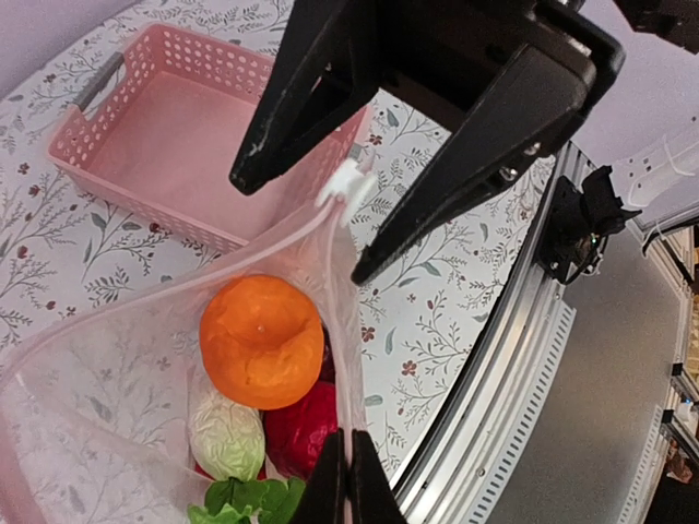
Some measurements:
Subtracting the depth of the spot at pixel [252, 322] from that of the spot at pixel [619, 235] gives 39.7 cm.
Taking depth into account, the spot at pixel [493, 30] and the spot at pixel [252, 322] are 17.8 cm apart.
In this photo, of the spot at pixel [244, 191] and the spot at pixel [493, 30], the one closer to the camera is the spot at pixel [493, 30].
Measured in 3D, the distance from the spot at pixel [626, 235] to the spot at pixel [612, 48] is 72.6 cm.
